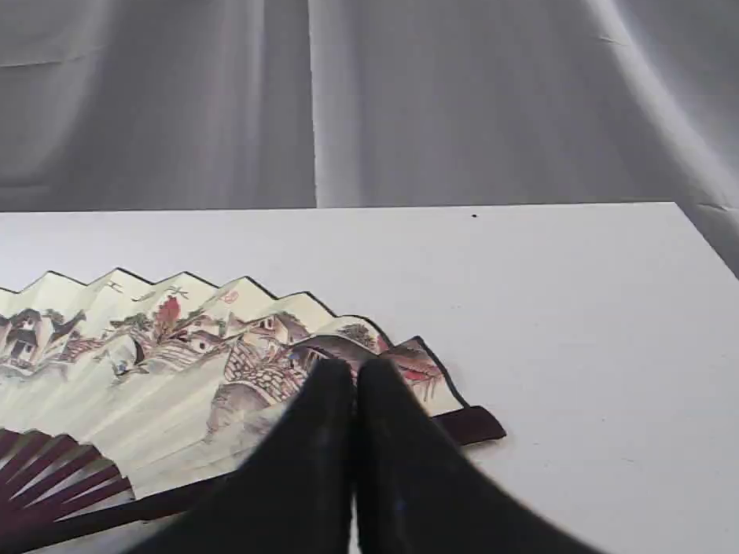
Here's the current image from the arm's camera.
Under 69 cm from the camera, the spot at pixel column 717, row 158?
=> No.
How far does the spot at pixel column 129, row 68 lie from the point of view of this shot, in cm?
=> About 136.5 cm.
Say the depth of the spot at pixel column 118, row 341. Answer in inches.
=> About 19.8 in.
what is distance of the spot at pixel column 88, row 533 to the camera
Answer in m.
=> About 0.347 m.
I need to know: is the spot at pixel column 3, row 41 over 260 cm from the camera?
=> No.
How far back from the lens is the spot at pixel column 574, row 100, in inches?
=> About 52.4 in.
